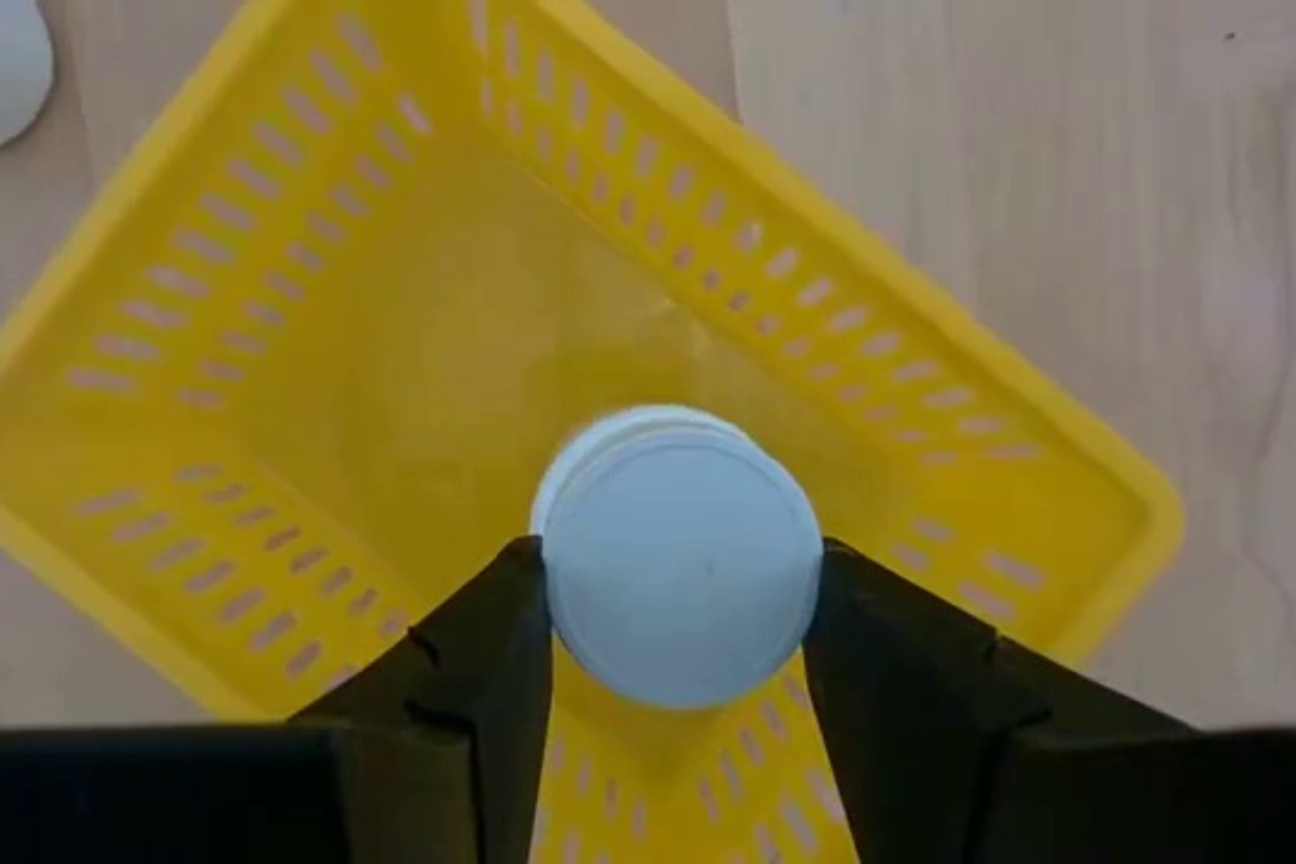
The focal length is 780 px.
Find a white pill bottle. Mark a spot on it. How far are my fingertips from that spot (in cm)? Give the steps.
Where the fingertips would meet: pixel (670, 566), depth ~ 10.9 cm
White pill bottle: pixel (678, 558), depth ~ 8.8 cm
Ahead = object depth - fingertip depth = 8.8 - 10.9 = -2.1 cm
Right of the fingertips ~ -0.1 cm
Down from the fingertips ~ -0.4 cm
Total distance = sqrt(ahead**2 + right**2 + down**2) = sqrt((-2.1)**2 + (-0.1)**2 + (-0.4)**2) = 2.1 cm
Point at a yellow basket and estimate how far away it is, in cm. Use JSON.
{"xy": [258, 361], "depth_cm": 15.0}
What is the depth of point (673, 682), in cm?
9.0
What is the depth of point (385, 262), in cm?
15.3
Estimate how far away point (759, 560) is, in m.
0.09
